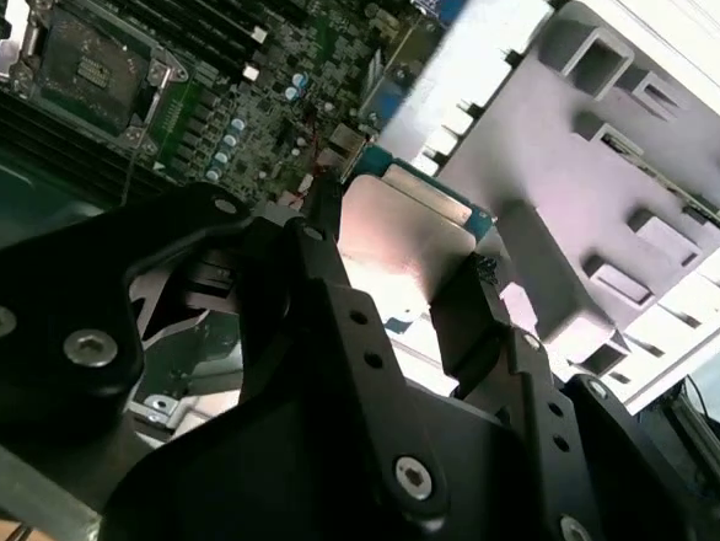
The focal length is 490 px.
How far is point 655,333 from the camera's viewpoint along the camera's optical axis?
427 mm

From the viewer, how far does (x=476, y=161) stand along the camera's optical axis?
34.4 cm

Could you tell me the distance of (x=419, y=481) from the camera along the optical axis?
0.206 feet

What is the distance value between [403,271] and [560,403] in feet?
0.22

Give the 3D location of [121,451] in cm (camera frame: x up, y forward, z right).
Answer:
(-2.4, 6.3, -3.1)

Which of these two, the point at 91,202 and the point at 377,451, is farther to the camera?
the point at 91,202

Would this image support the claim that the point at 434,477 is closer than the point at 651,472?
Yes

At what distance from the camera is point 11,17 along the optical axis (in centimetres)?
28.0

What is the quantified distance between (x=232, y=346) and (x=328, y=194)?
0.487 ft

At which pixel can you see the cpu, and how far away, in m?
(406, 241), 0.145 m

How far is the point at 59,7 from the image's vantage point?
0.932 ft

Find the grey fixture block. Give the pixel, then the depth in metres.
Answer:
[610, 203], 0.357 metres

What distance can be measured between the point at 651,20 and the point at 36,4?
36.7cm

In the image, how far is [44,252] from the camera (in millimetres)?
74

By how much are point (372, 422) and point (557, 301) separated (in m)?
0.22

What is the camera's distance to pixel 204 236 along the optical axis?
96 mm

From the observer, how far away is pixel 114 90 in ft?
1.01

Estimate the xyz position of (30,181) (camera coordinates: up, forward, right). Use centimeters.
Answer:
(6.2, 33.7, -23.0)

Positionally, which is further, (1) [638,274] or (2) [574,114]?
(1) [638,274]
